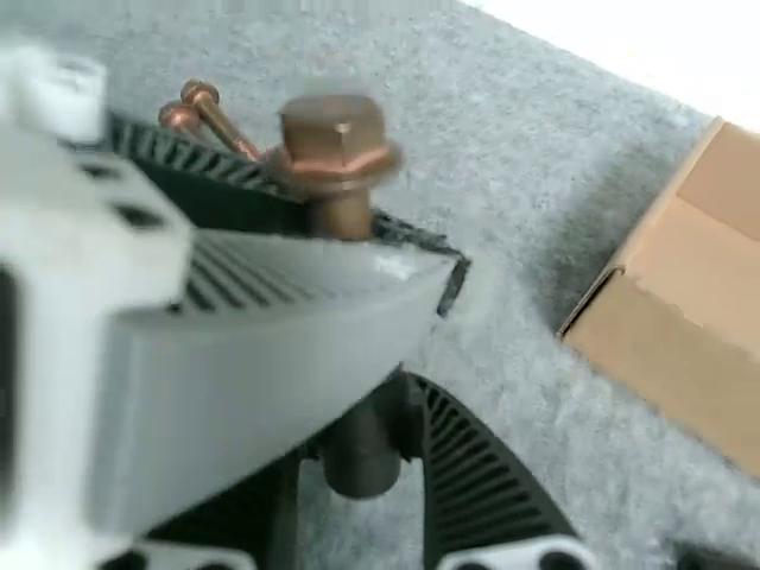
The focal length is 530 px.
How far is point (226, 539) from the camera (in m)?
0.076
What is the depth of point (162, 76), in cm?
29.6
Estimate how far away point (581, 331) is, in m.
0.211
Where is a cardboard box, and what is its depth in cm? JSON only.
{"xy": [666, 321], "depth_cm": 18.4}
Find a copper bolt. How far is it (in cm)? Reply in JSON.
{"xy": [336, 153], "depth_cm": 9.3}
